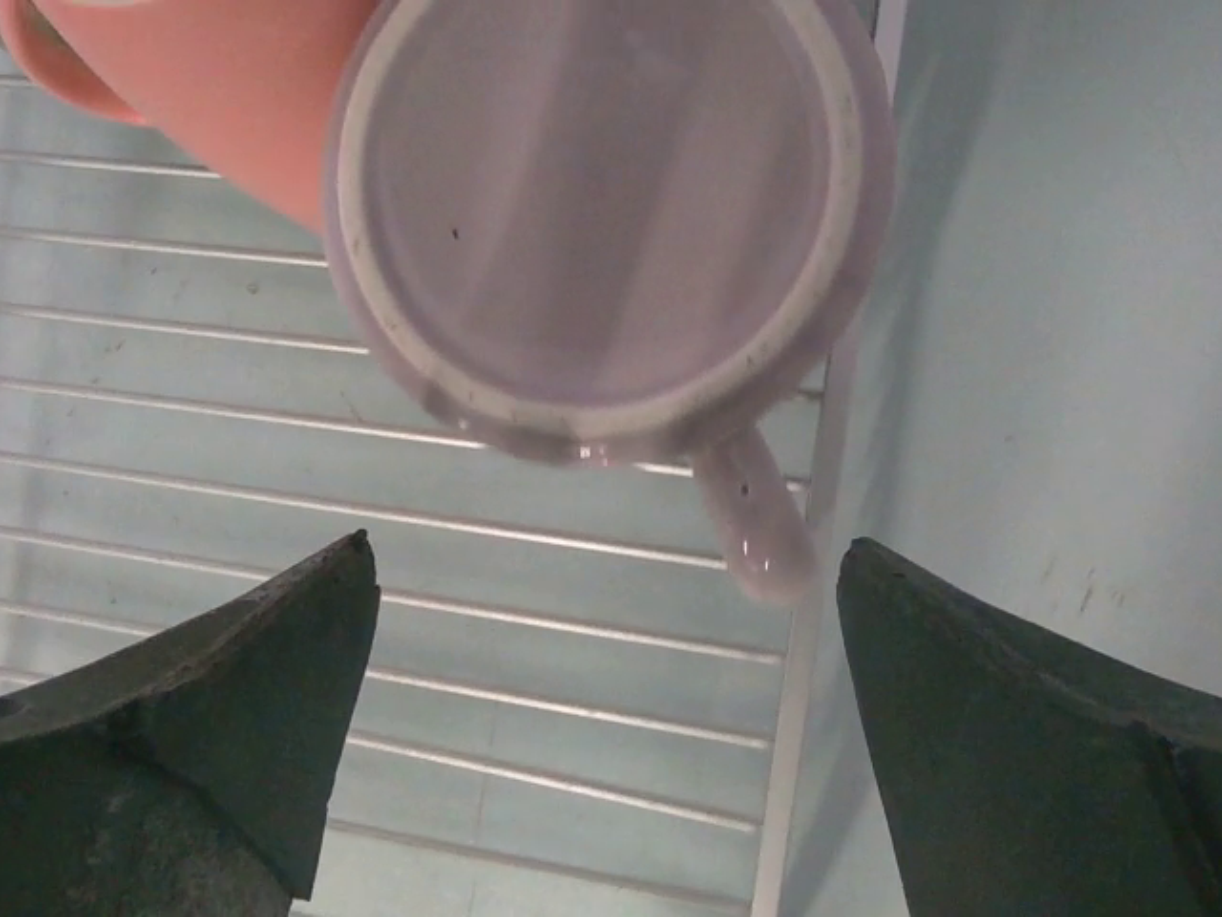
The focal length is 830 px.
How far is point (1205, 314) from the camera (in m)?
0.242
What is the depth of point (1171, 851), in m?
0.061
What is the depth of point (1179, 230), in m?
0.243
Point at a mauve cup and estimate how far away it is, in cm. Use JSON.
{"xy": [610, 163], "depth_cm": 14.2}
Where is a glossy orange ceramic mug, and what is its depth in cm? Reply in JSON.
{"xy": [216, 71], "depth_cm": 15.8}
